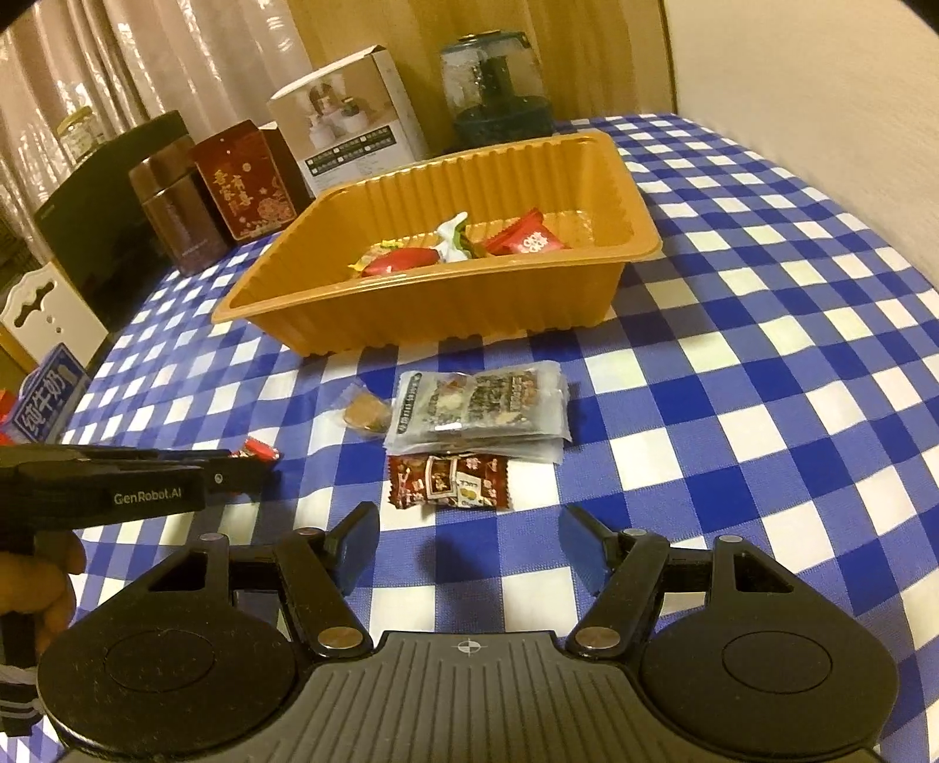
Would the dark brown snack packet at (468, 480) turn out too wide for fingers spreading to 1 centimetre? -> yep
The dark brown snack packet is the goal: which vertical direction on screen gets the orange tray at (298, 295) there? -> down
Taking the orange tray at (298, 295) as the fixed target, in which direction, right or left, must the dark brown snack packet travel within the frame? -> left
